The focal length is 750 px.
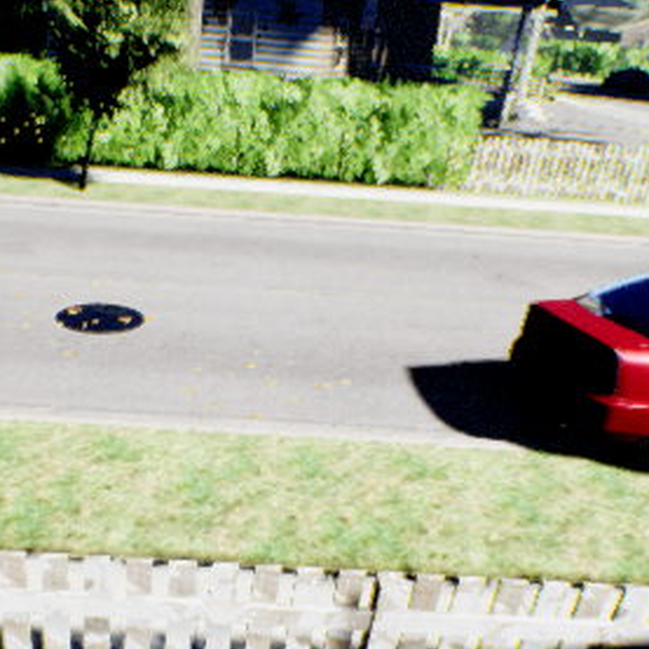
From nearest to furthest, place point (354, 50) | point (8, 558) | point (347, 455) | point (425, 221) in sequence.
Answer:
point (8, 558)
point (347, 455)
point (425, 221)
point (354, 50)

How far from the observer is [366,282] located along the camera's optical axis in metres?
12.1

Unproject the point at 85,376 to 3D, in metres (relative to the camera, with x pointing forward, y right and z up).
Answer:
(7.78, -2.59, -0.56)

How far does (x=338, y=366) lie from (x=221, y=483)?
315 cm

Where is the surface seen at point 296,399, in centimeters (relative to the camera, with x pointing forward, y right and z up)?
(796, -33, -82)

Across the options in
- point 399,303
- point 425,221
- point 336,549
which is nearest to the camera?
point 336,549

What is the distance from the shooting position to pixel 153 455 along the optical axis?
627cm

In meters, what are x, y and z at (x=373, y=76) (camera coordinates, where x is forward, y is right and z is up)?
(32.93, 1.63, 9.70)

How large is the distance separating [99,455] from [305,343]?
380 cm

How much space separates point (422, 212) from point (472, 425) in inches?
377

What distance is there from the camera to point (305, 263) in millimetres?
12719

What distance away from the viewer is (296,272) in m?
12.2

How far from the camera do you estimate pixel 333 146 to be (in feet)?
61.5

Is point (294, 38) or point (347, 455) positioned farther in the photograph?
point (294, 38)

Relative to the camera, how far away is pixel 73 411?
704 centimetres

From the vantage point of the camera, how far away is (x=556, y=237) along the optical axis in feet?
53.6

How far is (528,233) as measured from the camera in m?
16.2

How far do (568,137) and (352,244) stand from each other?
73.5 ft

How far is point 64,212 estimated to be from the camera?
1423 cm

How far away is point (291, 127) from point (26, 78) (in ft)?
20.7

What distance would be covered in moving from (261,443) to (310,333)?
125 inches

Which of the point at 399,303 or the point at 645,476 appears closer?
the point at 645,476

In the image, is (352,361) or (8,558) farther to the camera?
(352,361)
